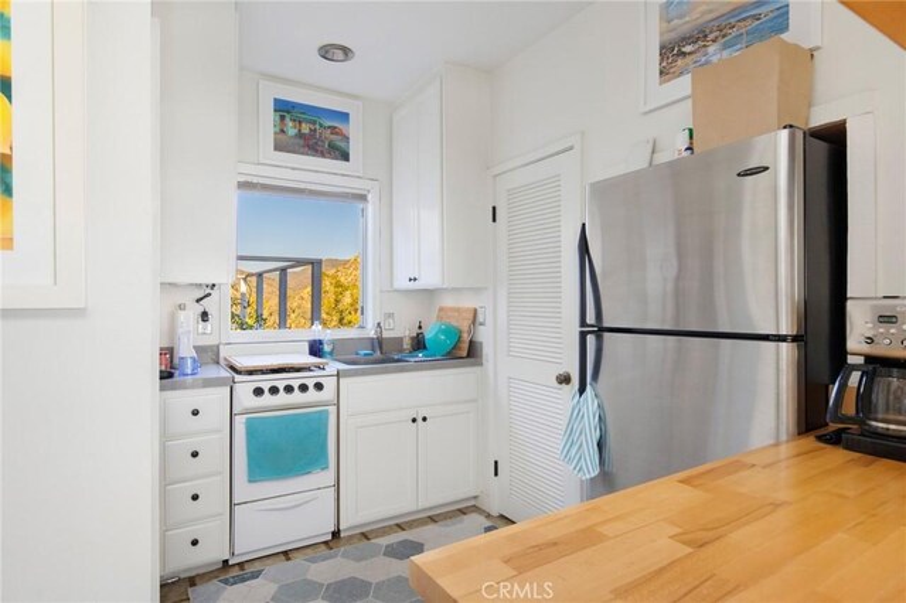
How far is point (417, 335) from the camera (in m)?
3.545
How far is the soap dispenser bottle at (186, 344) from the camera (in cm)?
262.9
